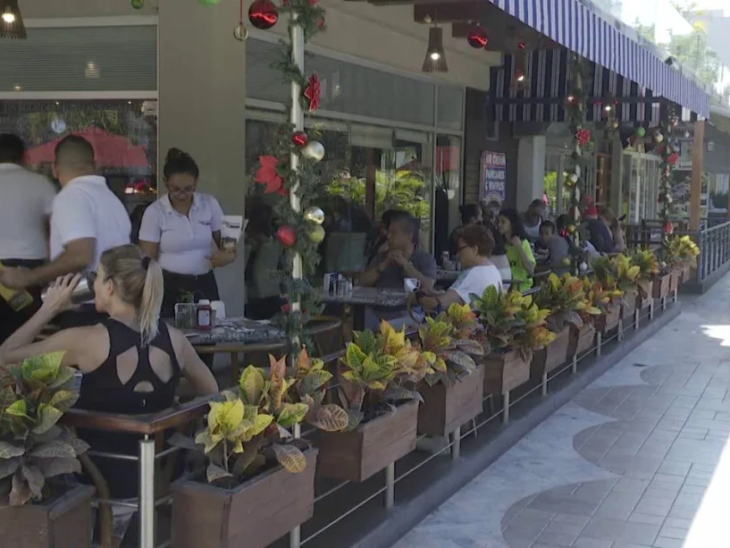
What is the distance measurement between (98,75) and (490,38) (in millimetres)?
4770

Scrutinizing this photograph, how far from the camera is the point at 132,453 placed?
3.31 m

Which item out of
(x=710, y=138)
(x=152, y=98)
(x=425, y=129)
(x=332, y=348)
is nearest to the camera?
(x=332, y=348)

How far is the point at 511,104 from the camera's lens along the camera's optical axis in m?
12.5

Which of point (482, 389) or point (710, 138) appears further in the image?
point (710, 138)

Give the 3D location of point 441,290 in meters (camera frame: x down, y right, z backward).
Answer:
(0.13, 0.60, -7.50)

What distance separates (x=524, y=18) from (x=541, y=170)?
970cm

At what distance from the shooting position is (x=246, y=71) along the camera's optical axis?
757cm

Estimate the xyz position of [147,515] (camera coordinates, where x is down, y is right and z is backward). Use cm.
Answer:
(75, -67, -296)

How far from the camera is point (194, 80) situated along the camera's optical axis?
7.13 m

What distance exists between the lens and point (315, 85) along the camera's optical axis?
3846 mm

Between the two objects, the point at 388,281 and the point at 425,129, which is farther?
the point at 425,129

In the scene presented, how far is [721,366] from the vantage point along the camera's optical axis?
8.82 m

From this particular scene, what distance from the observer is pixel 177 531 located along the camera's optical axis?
307cm

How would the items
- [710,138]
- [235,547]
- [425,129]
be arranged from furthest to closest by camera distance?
[710,138] > [425,129] > [235,547]

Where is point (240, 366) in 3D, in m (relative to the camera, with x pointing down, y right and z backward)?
(0.60, -0.81, -6.21)

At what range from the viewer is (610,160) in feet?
70.5

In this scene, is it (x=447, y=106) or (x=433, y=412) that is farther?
(x=447, y=106)

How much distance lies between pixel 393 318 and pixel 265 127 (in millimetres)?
2148

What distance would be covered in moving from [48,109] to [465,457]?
4.58 metres

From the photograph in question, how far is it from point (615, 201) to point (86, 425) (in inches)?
777

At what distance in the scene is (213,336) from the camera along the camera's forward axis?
192 inches

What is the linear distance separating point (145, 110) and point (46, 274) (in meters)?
3.33
